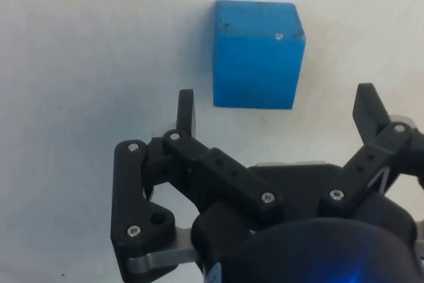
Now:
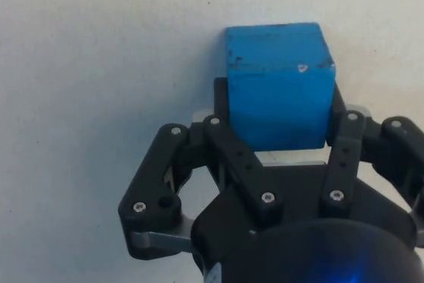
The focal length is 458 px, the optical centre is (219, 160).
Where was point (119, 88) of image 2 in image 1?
[127, 59]
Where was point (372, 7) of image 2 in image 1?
out of view
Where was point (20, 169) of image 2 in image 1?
[40, 135]
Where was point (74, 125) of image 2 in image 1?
[88, 94]
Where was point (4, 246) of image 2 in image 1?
[24, 207]
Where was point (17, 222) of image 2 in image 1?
[36, 184]
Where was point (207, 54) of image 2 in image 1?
[202, 29]
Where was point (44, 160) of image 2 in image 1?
[61, 126]
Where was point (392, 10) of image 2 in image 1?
out of view
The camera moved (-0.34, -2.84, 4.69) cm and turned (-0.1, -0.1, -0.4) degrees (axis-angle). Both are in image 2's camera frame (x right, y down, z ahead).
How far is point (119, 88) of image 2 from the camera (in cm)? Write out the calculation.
In image 1: (127, 59)
Lens distortion: small
Without the rotation = (127, 59) rotated by (0.1, 0.1, 0.4) degrees = (129, 58)
Disparity in y = 58 - 88 = -30 px
Pixels from centre = 58 - 160 = -102 px
Depth = (focal length * move down - pixels from centre * move ahead) / disparity = (458 * (-2.84) - (-102) * 4.69) / (-30) = (-1300.72 - (-478.38)) / (-30) = -822.34 / (-30) = 27.4 cm
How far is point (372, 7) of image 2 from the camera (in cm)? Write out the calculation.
In image 1: out of view, so can't triangulate
Depth by eye ≈ 24.4 cm
